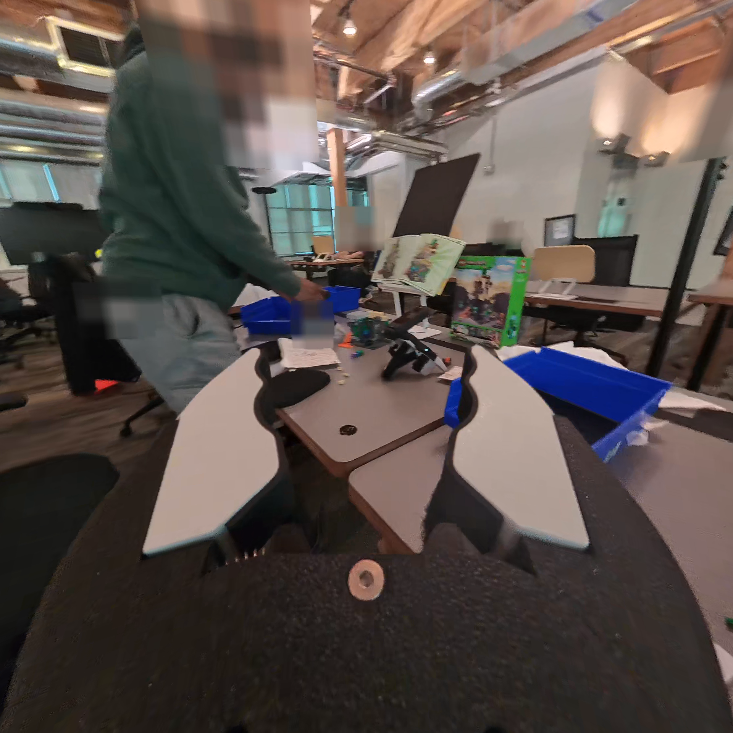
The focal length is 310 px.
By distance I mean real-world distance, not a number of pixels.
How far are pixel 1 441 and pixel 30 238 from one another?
15.095ft

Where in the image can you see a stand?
(398, 305)

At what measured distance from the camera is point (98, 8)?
10.220ft

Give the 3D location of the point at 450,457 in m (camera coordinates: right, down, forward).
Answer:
(0.021, 0.022, 0.075)

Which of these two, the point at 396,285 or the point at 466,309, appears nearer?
the point at 466,309

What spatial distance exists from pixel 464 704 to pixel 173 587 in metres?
0.047

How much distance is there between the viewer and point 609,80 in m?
3.776

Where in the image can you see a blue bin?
(270, 315)

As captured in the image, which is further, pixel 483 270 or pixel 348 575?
pixel 483 270

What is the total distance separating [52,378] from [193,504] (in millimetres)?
3882

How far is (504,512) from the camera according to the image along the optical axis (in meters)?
0.063

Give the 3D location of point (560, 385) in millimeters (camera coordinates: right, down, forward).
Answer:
(391, 37, 620)

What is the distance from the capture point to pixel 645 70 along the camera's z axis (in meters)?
4.192

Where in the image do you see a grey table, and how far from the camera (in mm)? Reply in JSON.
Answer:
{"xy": [357, 404], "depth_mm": 638}

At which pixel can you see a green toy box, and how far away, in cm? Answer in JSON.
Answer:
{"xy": [490, 299], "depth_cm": 92.7}

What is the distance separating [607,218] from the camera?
15.723 feet

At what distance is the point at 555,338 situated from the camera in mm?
3170

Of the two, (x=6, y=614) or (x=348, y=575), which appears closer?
(x=348, y=575)

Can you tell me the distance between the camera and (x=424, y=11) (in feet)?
10.499

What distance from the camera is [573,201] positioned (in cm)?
418.0

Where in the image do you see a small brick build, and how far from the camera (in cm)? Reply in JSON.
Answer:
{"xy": [367, 329], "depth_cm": 101.5}
